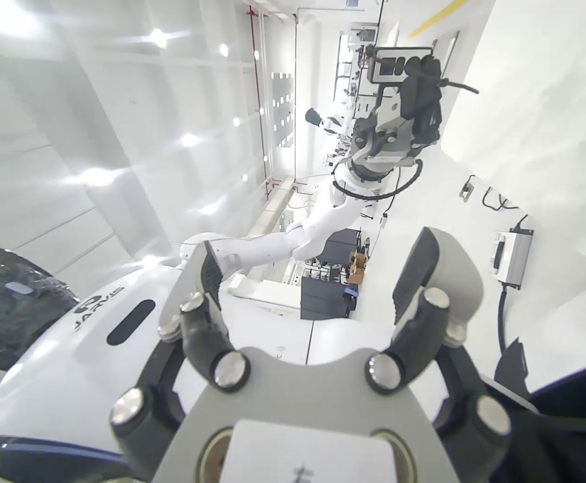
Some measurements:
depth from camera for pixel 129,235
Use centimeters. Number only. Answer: 421.8
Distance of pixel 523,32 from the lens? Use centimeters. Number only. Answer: 31.9
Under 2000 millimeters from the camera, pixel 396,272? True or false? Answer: false
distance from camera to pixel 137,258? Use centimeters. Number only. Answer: 443.9
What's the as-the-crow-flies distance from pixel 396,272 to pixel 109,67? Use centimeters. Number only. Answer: 532.9
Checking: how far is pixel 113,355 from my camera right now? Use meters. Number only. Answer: 0.266
